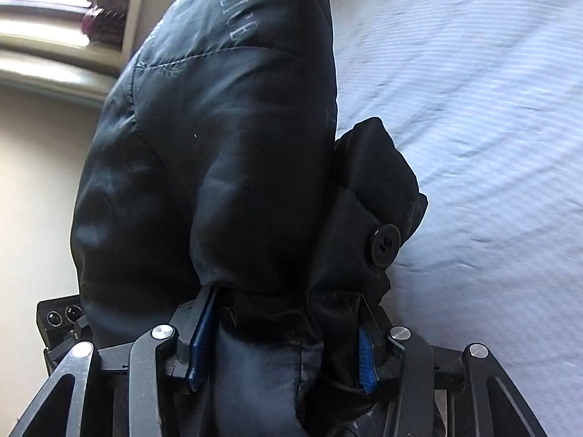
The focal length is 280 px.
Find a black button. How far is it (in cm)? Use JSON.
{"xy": [384, 241], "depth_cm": 9.4}
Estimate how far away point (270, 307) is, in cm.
9.0
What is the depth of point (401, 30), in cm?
20.8
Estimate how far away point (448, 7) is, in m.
0.151
